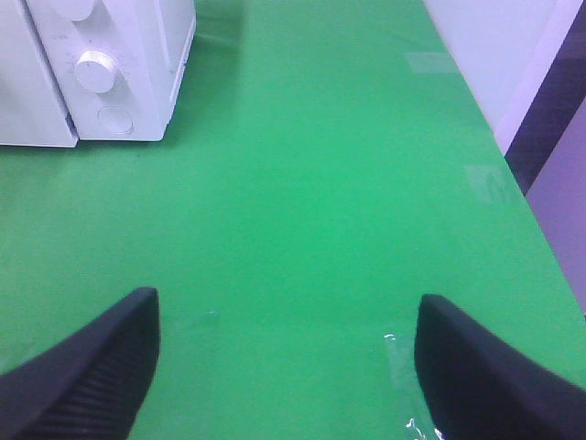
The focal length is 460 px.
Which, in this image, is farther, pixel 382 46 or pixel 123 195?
pixel 382 46

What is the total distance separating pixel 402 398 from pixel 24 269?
340 millimetres

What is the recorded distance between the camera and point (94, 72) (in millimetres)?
426

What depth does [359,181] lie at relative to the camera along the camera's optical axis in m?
0.493

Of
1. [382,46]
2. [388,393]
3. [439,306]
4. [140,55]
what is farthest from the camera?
[382,46]

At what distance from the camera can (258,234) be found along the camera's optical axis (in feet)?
1.453

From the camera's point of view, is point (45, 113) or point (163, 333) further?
point (45, 113)

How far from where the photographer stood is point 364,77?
61.9 centimetres

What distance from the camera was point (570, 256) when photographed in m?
1.004

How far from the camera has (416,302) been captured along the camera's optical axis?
399 millimetres

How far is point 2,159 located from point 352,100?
409 millimetres

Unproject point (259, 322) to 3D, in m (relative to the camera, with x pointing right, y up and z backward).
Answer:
(-0.029, -0.099, -0.384)

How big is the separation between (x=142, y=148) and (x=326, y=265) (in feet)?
0.831

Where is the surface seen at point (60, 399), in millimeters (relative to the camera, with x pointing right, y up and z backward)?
(-35, -30, -70)

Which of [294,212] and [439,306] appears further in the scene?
[294,212]

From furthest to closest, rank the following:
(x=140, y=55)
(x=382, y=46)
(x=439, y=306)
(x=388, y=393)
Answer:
(x=382, y=46), (x=140, y=55), (x=388, y=393), (x=439, y=306)

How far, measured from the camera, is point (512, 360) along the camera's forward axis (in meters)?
0.083

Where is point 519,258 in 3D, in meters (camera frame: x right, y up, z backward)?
(0.211, -0.050, -0.432)

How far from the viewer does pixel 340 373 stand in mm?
357

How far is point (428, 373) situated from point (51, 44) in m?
0.437

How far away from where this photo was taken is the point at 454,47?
664 millimetres

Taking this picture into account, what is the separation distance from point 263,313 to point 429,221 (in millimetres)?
191

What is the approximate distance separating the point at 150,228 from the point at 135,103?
13.1 cm
